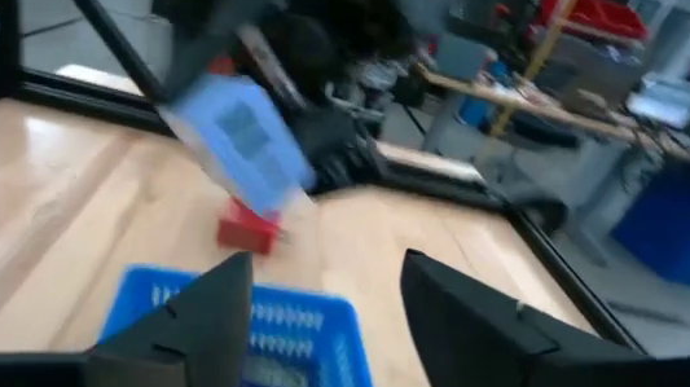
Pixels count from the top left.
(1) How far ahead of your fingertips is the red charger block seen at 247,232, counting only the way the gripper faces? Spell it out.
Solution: Twenty-five centimetres.
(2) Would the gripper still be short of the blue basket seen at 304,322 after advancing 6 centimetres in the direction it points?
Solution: Yep.
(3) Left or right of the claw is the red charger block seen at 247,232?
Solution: Left.
